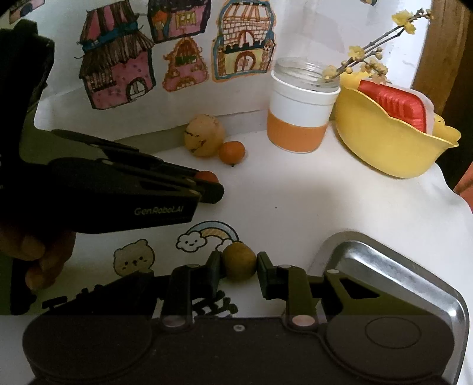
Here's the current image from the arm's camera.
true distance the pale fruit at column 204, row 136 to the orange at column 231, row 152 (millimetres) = 36
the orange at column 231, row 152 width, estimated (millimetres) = 30
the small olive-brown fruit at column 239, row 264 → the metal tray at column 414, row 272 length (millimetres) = 171
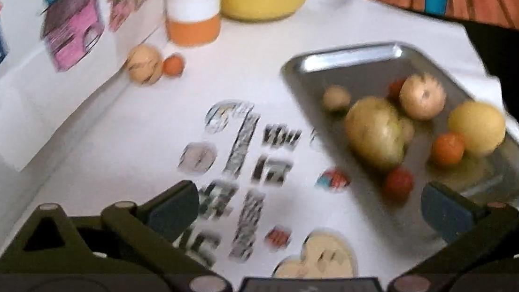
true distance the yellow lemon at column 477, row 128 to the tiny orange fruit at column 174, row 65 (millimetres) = 357
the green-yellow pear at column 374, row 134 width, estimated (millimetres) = 52
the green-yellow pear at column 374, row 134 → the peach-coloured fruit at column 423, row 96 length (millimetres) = 103
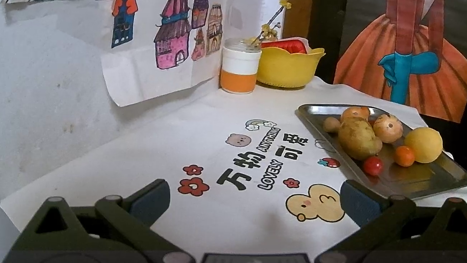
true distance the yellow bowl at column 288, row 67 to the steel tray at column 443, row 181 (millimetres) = 411
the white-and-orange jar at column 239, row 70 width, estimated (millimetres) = 80
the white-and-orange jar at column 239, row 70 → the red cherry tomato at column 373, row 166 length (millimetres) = 341
